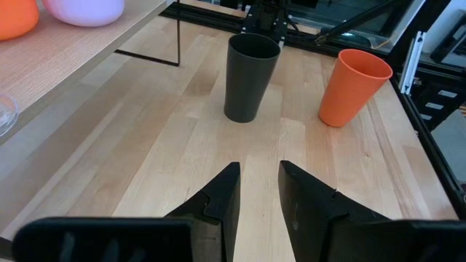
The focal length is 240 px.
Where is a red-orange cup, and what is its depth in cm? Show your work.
Position in the image: (350, 98)
Opposite edges: (332, 72), (366, 102)
Span in the image = √((366 − 332)² + (102 − 72)²) = 45 px
Physical span ≈ 7.4 cm
Depth = focal length × physical span / span in the image = 240 × 7.4 / 45 = 39.5 cm
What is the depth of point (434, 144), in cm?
45.5
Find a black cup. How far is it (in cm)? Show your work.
Position in the image: (253, 49)
Opposite edges: (246, 121), (255, 34)
Span in the image = √((255 − 246)² + (121 − 34)²) = 87 px
Physical span ≈ 14.2 cm
Depth = focal length × physical span / span in the image = 240 × 14.2 / 87 = 39.2 cm
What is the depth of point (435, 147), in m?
0.448
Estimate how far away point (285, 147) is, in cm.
39.3
